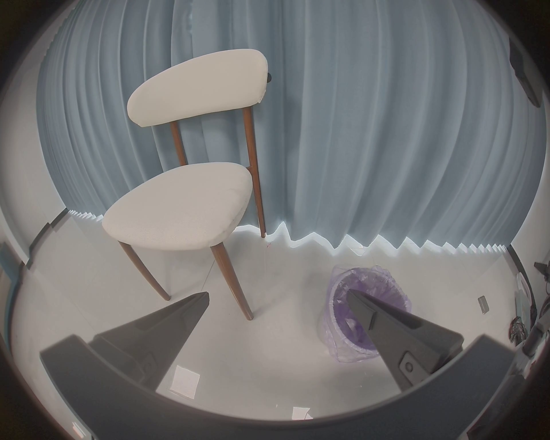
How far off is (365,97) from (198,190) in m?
0.528

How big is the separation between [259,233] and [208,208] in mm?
559

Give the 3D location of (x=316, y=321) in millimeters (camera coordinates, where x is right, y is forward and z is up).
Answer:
(152, 475, -375)

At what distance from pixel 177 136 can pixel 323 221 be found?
0.724m

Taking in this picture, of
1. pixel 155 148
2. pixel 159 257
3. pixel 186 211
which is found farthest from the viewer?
pixel 159 257

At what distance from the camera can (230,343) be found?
41.5 cm

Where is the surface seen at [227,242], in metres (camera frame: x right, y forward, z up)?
(-0.259, 0.788, -0.122)

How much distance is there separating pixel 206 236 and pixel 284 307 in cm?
45.5

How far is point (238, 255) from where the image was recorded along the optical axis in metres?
0.722

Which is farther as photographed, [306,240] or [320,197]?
[306,240]

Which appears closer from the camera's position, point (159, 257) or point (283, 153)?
point (283, 153)

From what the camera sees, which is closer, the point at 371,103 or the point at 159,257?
the point at 371,103

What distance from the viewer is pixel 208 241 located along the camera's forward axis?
221 millimetres

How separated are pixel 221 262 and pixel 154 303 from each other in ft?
1.906

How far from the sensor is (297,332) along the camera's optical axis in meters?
0.448

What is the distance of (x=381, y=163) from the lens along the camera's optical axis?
18.50 inches

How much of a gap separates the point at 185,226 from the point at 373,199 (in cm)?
66.4

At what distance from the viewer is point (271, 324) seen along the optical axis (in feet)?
1.550

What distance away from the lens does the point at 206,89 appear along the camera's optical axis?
32.3cm

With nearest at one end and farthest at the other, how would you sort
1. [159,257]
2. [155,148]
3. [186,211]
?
[186,211], [155,148], [159,257]

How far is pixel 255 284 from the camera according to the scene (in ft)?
1.976

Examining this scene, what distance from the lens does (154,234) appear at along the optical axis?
222 millimetres

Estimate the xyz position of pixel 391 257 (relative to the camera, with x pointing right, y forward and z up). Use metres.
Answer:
(0.617, 0.652, -0.197)
